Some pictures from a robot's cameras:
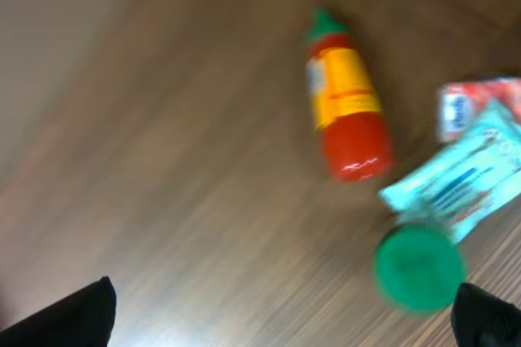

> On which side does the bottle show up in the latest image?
Right
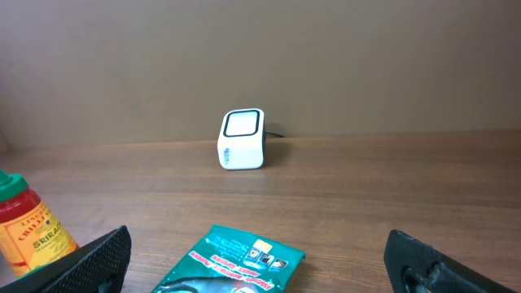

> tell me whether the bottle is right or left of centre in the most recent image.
Left
